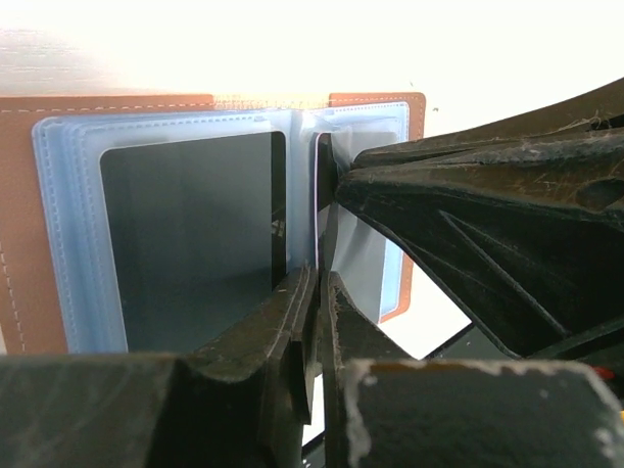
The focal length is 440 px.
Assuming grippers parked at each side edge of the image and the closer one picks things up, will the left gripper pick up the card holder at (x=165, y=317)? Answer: yes
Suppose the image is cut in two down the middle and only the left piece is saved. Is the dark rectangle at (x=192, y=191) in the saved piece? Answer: yes
